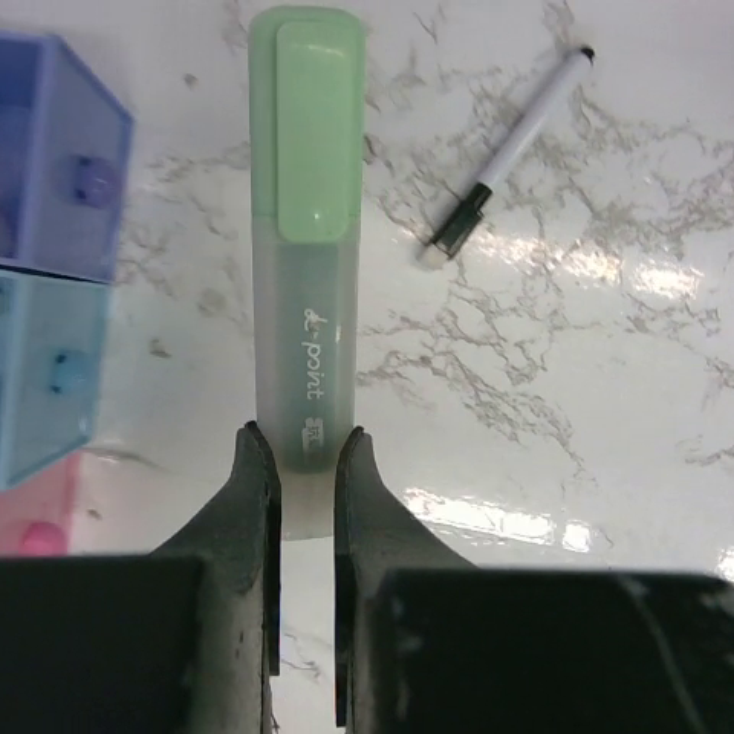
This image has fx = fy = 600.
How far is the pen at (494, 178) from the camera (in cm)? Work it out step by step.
Real size ≈ 11.2 cm
Opposite edges: (430, 265), (591, 48)
Apparent size = √((591 - 430)² + (265 - 48)²) = 270 px
Distance from the camera = focal length × real size / apparent size = 600 × 11.2 / 270 = 24.9 cm
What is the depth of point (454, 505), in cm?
27.8
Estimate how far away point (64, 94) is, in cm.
19.7
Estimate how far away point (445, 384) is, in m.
0.27
